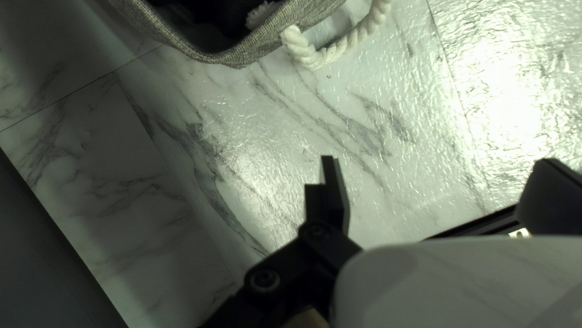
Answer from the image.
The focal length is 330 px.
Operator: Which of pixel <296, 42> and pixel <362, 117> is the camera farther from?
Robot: pixel <362, 117>
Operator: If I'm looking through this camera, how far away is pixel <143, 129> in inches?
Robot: 13.6
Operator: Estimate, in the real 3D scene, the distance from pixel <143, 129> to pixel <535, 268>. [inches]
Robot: 13.9
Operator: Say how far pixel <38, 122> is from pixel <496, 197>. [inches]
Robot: 19.5
